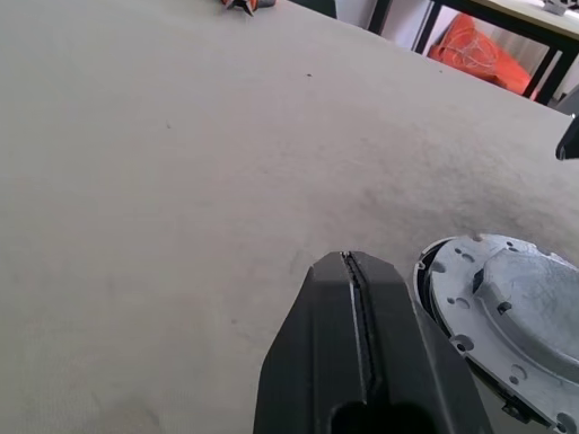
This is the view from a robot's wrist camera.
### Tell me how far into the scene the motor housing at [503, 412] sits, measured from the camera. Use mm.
129 mm

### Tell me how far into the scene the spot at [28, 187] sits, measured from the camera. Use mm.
199 mm

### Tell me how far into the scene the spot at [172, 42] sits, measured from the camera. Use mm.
383 mm

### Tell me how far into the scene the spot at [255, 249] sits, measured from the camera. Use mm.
205 mm

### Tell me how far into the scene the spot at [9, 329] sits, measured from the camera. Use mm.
145 mm

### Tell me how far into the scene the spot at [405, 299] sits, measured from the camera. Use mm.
73 mm

